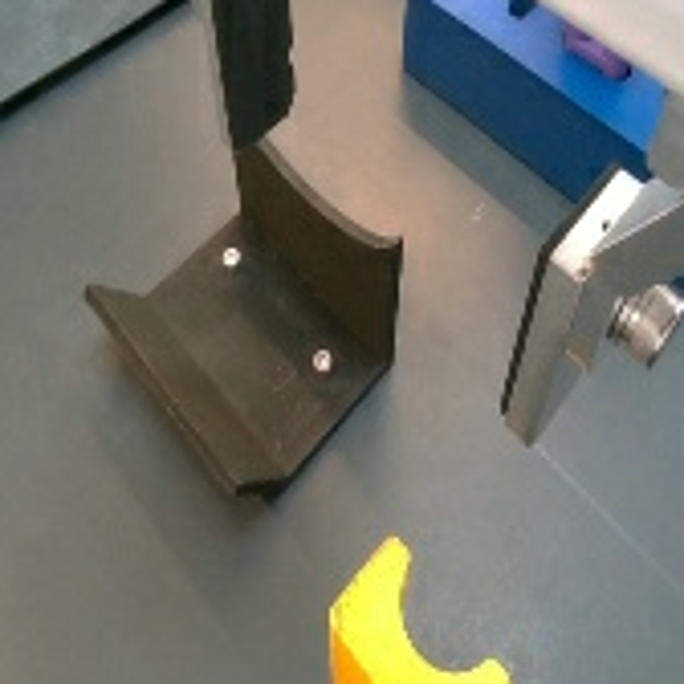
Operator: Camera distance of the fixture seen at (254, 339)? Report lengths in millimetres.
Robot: 344 millimetres.
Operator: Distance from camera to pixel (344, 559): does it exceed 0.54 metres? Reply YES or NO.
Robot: NO
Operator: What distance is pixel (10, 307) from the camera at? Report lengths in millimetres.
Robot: That's 364 millimetres.
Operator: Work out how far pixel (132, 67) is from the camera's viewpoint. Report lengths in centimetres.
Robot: The camera is 46.1 centimetres from pixel (132, 67).
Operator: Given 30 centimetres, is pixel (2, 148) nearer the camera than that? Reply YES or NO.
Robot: NO
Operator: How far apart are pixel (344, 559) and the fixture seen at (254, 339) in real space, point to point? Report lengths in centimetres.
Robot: About 10.3 centimetres, straight-line.
